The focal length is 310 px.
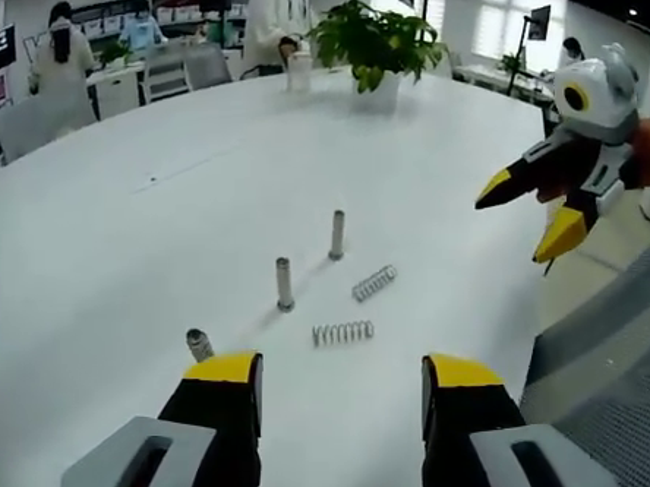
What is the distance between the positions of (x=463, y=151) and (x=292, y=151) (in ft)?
1.262

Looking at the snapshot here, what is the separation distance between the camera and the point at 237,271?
1.055 feet

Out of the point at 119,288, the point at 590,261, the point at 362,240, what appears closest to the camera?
the point at 119,288

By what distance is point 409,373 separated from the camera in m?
0.237

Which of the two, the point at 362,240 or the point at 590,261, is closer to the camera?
the point at 362,240

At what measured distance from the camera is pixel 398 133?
26.97 inches

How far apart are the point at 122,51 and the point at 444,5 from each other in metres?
5.060

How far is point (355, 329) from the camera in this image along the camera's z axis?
0.272 meters

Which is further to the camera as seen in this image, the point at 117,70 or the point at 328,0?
the point at 328,0

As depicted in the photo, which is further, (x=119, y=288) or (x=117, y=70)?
(x=117, y=70)

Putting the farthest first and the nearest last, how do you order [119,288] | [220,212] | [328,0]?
[328,0], [220,212], [119,288]

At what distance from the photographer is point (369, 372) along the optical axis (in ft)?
0.782

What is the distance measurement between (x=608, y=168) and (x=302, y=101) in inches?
33.90

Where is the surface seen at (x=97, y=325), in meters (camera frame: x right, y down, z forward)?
(-0.231, 0.088, 0.244)

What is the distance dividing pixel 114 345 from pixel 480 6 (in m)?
5.912

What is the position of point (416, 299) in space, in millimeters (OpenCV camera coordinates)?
(92, 58, 301)

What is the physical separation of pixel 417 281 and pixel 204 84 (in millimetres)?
2532

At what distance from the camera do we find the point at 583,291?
132.8 centimetres

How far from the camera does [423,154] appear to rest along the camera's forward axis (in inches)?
23.42

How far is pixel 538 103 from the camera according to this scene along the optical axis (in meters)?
2.332

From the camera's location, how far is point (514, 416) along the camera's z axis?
63 millimetres

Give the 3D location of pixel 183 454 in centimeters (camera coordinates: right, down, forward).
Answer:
(-3.0, 4.5, 4.9)

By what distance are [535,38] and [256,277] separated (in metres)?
3.016
